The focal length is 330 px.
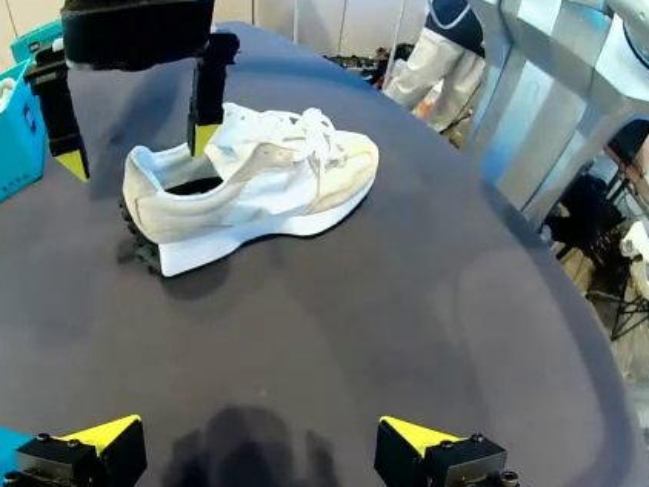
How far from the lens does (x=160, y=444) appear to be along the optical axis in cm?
19.4

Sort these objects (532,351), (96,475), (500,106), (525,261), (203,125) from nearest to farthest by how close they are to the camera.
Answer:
(96,475) < (203,125) < (532,351) < (525,261) < (500,106)

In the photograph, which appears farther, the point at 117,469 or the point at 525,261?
the point at 525,261

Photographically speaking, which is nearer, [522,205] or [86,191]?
[86,191]

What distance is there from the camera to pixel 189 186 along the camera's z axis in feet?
1.00

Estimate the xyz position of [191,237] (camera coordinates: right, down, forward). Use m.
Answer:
(-0.116, -0.008, 0.271)

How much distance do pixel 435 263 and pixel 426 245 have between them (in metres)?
0.03

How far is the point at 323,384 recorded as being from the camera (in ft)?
0.83

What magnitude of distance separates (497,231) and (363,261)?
0.747 ft

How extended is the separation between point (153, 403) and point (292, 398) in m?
0.12

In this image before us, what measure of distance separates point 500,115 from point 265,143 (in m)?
0.70

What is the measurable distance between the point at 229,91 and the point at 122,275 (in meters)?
0.41

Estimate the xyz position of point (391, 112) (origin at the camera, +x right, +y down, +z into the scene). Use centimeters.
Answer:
(13.1, -24.5, 56.7)

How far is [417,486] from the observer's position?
72 millimetres

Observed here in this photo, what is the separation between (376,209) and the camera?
0.39 m

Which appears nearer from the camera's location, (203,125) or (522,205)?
(203,125)

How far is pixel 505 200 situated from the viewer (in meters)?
0.47

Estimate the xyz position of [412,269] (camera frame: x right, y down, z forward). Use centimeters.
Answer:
(9.7, 2.6, 34.6)

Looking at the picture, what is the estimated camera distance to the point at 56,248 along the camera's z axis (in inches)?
11.25

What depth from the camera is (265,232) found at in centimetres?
32.2

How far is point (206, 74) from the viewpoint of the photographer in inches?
7.39

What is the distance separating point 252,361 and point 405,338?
0.14 meters

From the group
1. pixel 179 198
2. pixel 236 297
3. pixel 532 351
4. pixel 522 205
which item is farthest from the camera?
pixel 522 205
